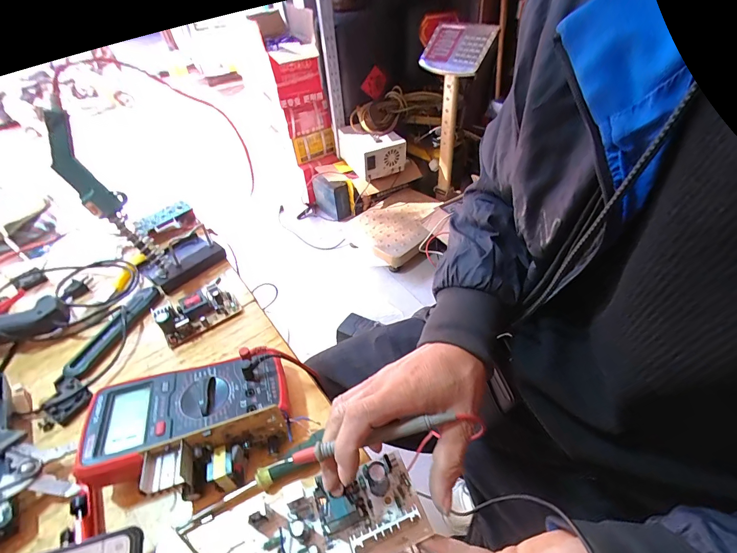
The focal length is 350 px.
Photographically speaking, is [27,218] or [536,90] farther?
[27,218]

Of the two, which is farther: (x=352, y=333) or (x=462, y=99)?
(x=462, y=99)

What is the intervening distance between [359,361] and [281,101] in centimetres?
111.3

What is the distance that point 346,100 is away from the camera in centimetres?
156.2

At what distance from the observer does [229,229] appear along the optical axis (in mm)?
1643

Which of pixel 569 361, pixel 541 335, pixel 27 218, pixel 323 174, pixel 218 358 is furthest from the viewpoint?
pixel 323 174

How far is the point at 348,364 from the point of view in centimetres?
63.3

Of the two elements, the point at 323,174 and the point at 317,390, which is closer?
the point at 317,390

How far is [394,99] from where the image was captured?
56.77 inches

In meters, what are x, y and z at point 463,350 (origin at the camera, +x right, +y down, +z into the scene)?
(0.083, 0.064, 0.301)

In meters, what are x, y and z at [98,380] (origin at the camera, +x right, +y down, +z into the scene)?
(-0.321, 0.124, 0.410)

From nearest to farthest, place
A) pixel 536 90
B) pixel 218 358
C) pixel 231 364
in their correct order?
pixel 536 90 < pixel 231 364 < pixel 218 358

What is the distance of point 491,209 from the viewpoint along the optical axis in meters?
0.38

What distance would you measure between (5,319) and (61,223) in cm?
80.0

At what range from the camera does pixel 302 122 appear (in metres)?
1.50

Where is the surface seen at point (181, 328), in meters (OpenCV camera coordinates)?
(-0.239, 0.067, 0.440)

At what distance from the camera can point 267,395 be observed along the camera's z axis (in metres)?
0.35

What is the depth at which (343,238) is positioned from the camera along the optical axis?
4.778ft

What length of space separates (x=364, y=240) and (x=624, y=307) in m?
1.20

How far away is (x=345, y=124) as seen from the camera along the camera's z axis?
150.9 cm

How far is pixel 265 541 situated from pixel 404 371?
0.595 ft

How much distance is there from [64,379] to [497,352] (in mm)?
493

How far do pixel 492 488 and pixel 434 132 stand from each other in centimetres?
136.9
